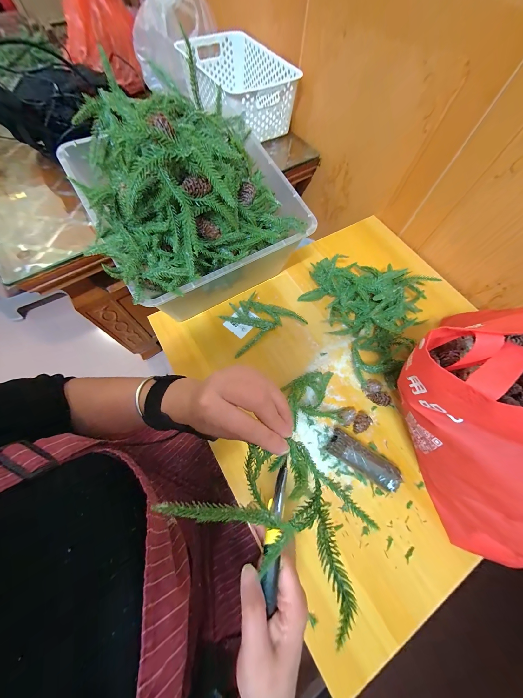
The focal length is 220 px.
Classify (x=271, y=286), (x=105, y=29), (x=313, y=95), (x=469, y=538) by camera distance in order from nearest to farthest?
(x=469, y=538), (x=271, y=286), (x=313, y=95), (x=105, y=29)

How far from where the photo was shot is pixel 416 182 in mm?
474

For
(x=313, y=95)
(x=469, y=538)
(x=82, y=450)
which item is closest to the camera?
(x=82, y=450)

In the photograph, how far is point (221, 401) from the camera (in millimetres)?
177

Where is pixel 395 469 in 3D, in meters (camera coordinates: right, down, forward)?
(0.199, 0.179, 0.332)

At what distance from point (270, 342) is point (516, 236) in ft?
1.523

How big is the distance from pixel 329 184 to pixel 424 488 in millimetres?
750

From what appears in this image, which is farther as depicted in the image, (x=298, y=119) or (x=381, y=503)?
(x=298, y=119)

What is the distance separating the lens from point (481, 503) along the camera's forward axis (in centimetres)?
26.8

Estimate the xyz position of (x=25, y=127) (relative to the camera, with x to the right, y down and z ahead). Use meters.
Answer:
(-0.524, -0.492, 0.498)

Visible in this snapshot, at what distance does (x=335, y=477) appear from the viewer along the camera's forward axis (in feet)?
1.127

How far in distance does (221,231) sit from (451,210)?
0.468 metres

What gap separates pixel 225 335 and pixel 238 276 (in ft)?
0.369

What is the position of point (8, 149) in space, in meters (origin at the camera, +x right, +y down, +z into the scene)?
(-0.692, -0.546, 0.611)

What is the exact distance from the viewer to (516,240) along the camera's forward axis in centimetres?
39.0

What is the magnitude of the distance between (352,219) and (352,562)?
772 mm

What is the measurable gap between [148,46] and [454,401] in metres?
1.136

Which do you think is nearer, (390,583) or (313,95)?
(390,583)

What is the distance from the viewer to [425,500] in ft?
1.106

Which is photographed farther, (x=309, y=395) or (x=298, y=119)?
(x=298, y=119)

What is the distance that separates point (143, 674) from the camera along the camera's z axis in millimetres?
142

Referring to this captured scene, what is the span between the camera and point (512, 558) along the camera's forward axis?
0.278 m

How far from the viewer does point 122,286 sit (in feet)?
1.982
